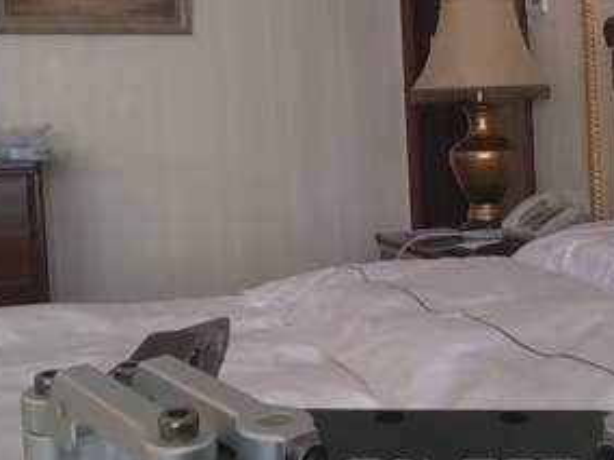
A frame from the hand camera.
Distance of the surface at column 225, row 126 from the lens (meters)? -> Approximately 3.767 meters.
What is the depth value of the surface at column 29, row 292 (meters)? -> Roughly 3.162 meters.
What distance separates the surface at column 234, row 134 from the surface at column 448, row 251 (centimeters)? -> They're about 168.5 centimeters apart.
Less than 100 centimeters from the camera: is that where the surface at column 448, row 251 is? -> No.
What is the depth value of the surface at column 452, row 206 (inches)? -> About 153.5 inches from the camera.
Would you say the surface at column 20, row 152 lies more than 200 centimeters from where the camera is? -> Yes.
